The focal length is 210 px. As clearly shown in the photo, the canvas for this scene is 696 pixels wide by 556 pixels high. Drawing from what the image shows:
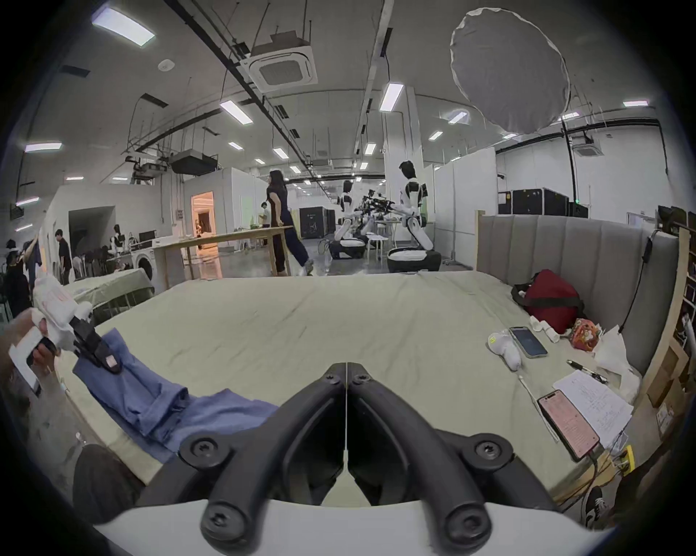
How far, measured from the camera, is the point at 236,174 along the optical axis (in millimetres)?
6116

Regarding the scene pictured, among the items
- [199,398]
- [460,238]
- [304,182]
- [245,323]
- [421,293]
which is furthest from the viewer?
[304,182]

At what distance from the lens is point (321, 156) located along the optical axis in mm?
7912

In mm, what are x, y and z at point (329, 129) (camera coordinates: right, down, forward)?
(-715, -5749, 6586)

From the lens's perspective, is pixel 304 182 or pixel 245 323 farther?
pixel 304 182

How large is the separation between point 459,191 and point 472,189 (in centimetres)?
34.6

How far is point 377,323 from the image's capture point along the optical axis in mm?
601

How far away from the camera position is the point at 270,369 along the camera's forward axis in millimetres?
402

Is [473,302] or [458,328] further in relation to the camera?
[473,302]

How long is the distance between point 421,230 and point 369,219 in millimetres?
2598

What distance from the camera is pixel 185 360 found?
1.294ft

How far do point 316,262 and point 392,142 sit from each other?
4348mm

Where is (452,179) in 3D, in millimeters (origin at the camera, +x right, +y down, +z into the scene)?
(1767, -1667, 2935)

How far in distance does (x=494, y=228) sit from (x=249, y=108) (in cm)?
705.3

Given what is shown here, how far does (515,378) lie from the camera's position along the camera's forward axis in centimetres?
30.2

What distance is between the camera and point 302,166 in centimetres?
748.8

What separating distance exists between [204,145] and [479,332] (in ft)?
28.465

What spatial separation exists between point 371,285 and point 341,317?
365 millimetres

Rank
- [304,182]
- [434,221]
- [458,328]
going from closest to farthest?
[458,328] < [434,221] < [304,182]

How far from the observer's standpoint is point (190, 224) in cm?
614.6

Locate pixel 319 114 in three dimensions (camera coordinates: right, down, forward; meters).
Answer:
(-1.013, -5.727, 5.650)

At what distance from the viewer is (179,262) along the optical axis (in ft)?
7.560

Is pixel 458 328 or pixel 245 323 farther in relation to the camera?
pixel 245 323
